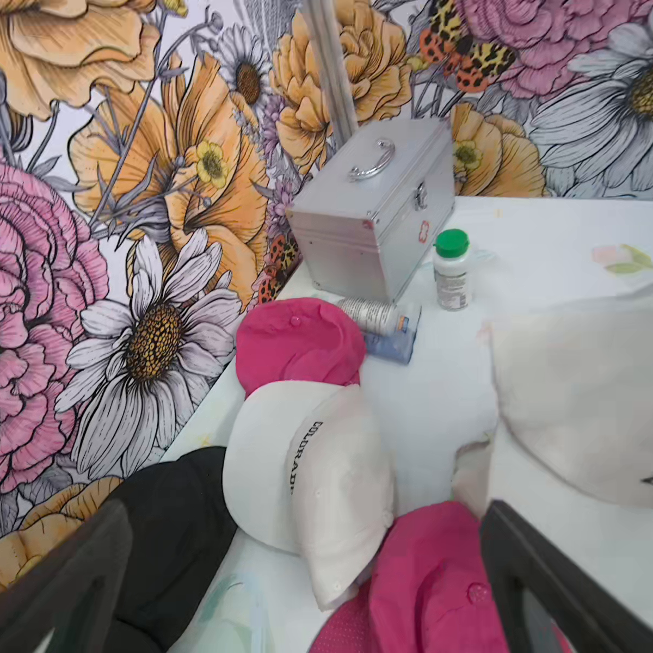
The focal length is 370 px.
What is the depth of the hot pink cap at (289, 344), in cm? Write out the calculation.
True size ≈ 18.8 cm
Edge pixels: (237, 350), (362, 337)
Size in the image = sqrt((362 - 237)^2 + (350 - 337)^2) = 126 px
Depth = focal length * true size / size in the image = 370 * 18.8 / 126 = 55.2 cm
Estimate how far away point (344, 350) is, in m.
0.486
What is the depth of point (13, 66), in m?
0.342
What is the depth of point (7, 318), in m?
0.365
